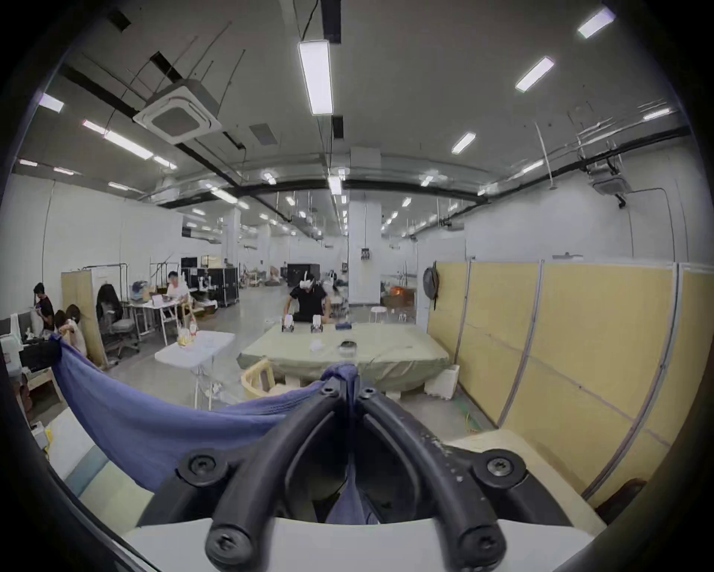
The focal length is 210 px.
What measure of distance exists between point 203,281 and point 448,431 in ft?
21.576

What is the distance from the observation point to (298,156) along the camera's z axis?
620.8 cm

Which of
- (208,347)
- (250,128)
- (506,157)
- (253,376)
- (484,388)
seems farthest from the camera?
(506,157)

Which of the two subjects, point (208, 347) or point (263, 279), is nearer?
point (208, 347)

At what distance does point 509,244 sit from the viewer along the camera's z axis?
20.014 ft

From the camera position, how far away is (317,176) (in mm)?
6269

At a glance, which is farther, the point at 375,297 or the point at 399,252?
the point at 399,252

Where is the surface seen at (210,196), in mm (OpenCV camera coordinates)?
(-4786, -2923, 5391)

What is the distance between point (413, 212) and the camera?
321.23 inches

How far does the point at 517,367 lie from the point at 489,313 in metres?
0.584

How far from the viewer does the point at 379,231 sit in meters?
6.462

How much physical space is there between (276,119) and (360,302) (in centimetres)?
592.0

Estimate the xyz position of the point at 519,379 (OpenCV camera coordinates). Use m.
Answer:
(1.174, 0.670, 1.139)

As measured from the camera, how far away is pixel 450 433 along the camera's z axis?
134.2cm

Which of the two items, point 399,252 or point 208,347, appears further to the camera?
point 399,252

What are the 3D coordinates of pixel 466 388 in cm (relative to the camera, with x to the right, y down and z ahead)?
(112.1, 104.1, 182.4)

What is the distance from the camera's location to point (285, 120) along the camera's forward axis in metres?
4.272

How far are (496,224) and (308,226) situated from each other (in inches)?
290.98

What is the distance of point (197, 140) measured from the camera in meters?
4.179

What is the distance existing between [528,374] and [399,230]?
7860 mm

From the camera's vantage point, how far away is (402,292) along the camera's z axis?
6.427 metres

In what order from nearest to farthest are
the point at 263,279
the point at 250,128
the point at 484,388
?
1. the point at 484,388
2. the point at 250,128
3. the point at 263,279

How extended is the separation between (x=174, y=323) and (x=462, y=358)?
4470 mm
